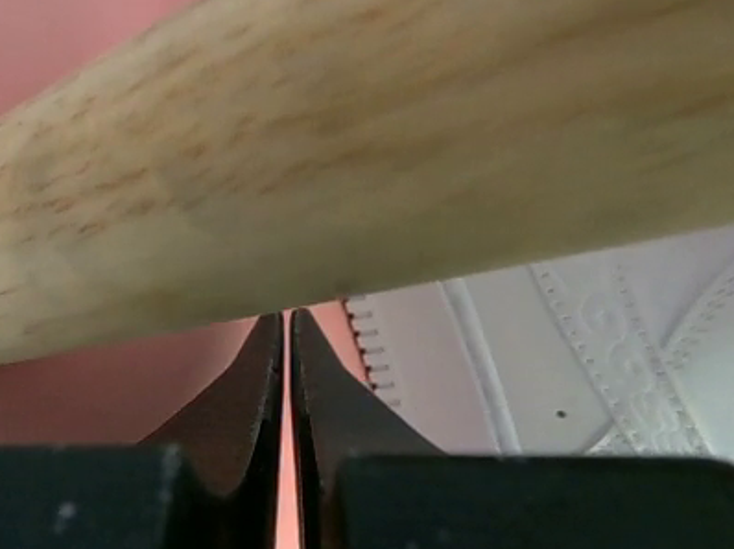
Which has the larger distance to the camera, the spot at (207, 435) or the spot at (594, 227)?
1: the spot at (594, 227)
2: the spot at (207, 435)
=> 2
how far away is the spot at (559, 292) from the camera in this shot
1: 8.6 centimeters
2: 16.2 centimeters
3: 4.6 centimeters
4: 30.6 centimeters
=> 2
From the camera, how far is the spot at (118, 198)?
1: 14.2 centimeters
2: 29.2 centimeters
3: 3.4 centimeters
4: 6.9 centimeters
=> 4
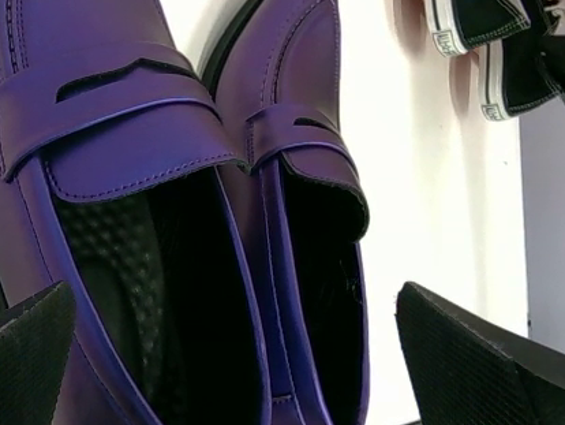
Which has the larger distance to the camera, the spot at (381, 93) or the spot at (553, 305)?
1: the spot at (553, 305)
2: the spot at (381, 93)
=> 1
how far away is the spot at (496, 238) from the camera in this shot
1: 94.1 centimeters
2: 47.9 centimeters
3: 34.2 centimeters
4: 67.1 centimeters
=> 4
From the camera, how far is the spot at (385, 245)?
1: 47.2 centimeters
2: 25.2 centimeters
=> 1
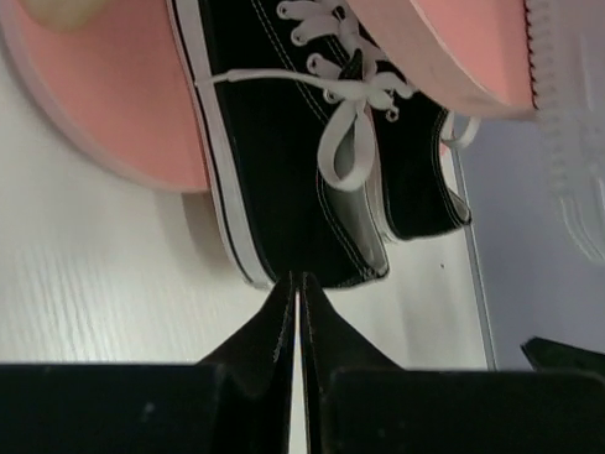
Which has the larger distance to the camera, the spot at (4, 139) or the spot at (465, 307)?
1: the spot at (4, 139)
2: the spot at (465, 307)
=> 2
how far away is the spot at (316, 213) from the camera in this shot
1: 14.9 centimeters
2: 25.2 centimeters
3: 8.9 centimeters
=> 2
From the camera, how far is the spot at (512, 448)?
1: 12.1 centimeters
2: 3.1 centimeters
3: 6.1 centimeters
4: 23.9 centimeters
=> 2
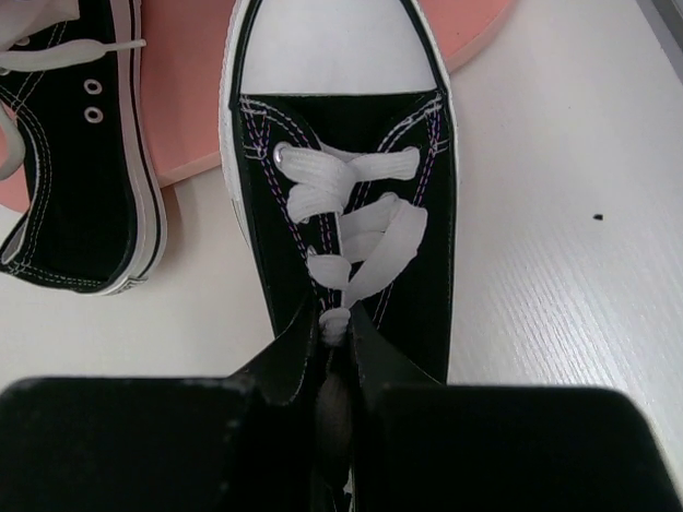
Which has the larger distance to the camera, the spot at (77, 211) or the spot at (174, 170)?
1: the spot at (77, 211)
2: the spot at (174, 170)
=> 2
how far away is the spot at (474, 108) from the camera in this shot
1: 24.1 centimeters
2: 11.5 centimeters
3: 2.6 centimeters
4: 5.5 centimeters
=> 1
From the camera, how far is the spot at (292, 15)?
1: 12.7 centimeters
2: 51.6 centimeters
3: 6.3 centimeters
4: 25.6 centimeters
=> 1
